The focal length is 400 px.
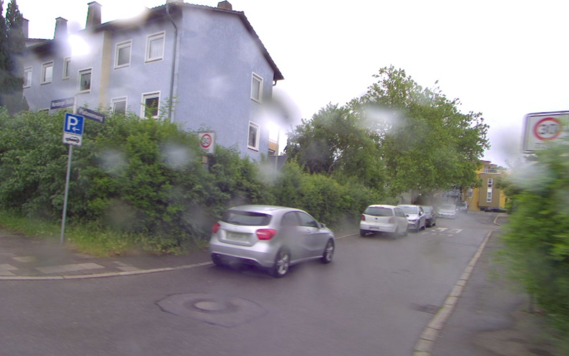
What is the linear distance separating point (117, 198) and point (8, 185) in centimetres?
335

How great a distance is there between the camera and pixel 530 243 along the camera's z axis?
494 centimetres

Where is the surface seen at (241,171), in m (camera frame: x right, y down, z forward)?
(-1.37, -0.19, 12.43)

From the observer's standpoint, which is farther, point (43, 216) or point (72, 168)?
point (43, 216)

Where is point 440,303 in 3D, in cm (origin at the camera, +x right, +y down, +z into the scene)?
(289, 225, 757)

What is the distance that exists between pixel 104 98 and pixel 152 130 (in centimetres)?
1151

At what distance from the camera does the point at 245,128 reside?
2220 cm

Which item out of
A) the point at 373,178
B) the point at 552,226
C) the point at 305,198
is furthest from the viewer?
the point at 373,178

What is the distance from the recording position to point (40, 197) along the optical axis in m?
9.96

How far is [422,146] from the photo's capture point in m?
50.4

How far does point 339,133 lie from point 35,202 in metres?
19.0

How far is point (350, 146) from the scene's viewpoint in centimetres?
2555

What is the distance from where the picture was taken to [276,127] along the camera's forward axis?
600 inches

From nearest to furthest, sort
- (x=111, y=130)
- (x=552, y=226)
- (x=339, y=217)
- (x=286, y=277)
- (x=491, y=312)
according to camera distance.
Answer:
1. (x=552, y=226)
2. (x=491, y=312)
3. (x=286, y=277)
4. (x=111, y=130)
5. (x=339, y=217)

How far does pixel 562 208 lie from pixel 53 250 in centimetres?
862

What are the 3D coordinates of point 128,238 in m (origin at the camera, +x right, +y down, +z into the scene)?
(-3.72, 1.38, 9.11)

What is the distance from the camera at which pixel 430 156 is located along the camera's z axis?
4614 cm

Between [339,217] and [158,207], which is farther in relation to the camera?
[339,217]

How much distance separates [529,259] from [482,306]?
274 cm

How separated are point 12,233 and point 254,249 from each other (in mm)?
6029

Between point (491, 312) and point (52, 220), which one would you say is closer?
point (491, 312)

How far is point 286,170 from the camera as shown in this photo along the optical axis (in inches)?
612

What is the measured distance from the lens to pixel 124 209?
9049 mm
